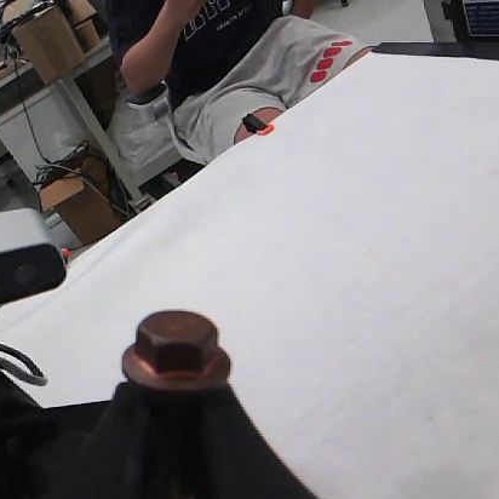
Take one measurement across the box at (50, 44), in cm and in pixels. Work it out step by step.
Actual size ≈ 18.2 cm
Endpoints: (26, 58), (73, 32)
Apparent size = √((73 − 26)² + (58 − 32)²) = 54 px
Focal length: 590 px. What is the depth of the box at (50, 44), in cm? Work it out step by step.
Distance = focal length × actual size ÷ apparent size = 590 × 18.2 ÷ 54 = 198.9 cm
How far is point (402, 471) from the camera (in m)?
0.295
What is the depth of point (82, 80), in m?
2.576
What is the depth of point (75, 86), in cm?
226.0
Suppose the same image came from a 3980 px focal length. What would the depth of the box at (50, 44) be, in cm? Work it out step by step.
Distance = focal length × actual size ÷ apparent size = 3980 × 18.2 ÷ 54 = 1341.4 cm
